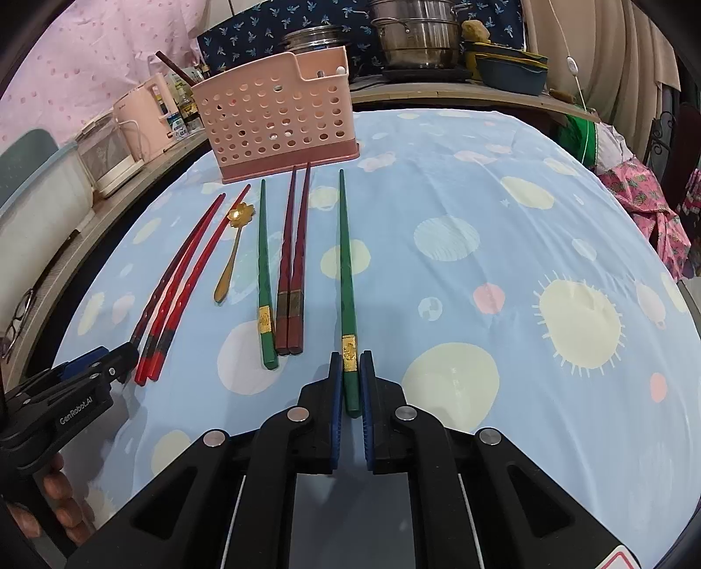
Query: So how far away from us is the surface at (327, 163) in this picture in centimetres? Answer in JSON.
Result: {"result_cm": 29.1}
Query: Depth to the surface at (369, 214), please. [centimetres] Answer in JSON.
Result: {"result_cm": 20.7}
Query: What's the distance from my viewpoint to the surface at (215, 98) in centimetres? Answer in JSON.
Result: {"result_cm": 22.7}
